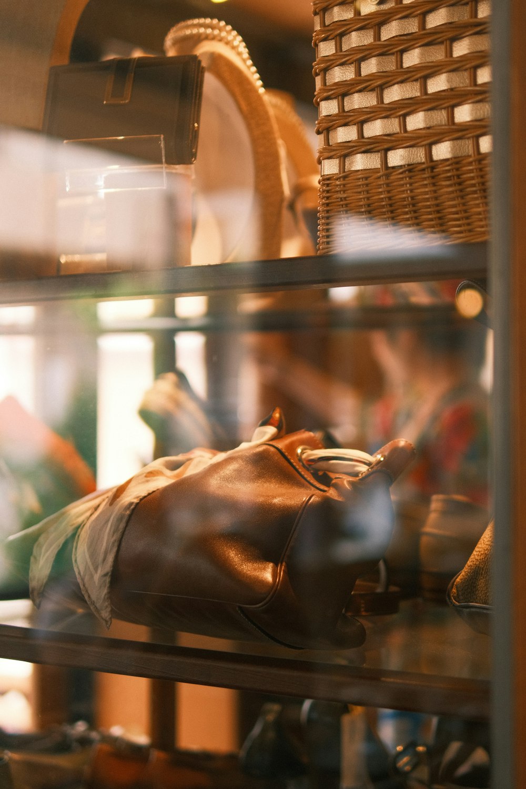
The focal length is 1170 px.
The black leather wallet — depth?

1071 millimetres

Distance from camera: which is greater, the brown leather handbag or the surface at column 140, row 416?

the surface at column 140, row 416

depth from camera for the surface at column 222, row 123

1234 millimetres

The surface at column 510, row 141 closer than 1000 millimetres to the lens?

yes

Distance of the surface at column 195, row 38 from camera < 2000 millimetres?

yes

